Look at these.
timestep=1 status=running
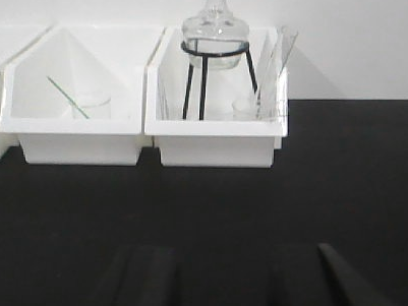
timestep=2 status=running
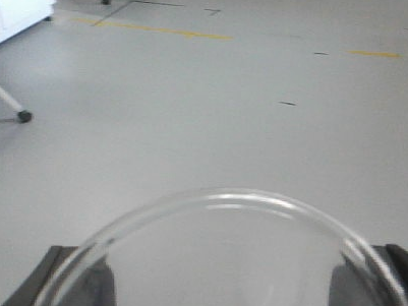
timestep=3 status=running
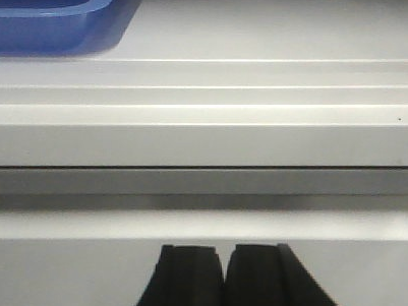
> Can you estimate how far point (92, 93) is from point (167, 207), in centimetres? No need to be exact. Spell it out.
Seven centimetres
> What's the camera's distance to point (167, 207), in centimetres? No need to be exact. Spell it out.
Twenty-eight centimetres
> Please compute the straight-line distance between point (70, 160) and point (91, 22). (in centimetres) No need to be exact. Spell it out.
Twelve centimetres
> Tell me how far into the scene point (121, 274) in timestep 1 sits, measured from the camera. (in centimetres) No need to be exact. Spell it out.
Ten centimetres
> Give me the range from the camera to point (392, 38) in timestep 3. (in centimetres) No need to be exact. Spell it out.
Thirty-six centimetres
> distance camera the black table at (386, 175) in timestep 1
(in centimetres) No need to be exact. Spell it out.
Fifty-nine centimetres
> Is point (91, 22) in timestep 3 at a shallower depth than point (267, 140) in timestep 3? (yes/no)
No
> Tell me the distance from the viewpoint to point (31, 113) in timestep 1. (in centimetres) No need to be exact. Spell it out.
Sixty-three centimetres
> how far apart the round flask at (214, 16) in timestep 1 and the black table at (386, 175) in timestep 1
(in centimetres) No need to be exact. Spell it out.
Twenty-eight centimetres
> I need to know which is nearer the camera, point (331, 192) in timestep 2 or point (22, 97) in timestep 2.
Point (331, 192) in timestep 2
